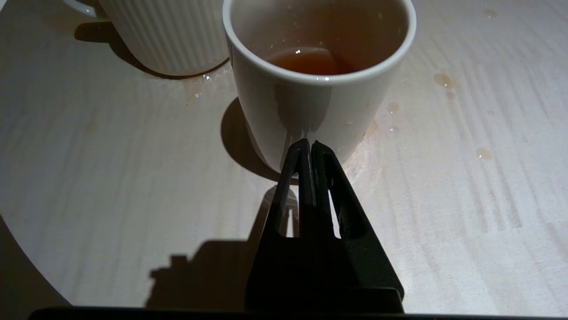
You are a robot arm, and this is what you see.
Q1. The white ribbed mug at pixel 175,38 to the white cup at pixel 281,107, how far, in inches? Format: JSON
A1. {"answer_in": 4.5}

